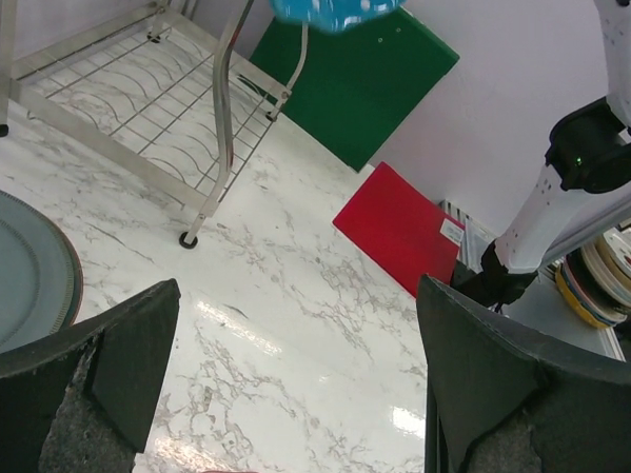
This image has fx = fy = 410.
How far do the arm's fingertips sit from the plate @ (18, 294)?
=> That's about 347 millimeters.
